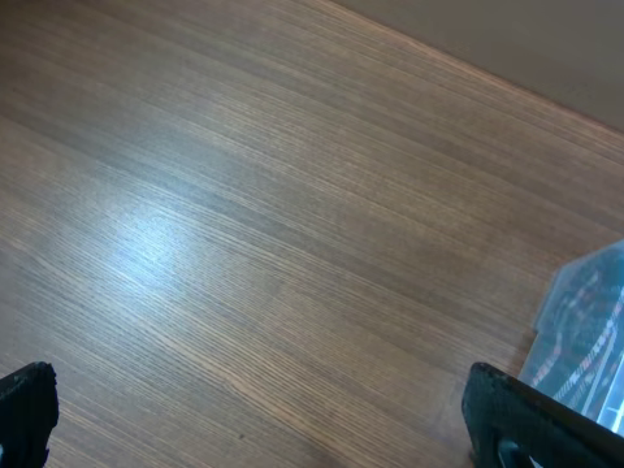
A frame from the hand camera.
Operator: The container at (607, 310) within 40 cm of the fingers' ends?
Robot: Yes.
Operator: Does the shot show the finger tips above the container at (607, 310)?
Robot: No.
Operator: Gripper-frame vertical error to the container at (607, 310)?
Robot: Down by 8.9 cm.
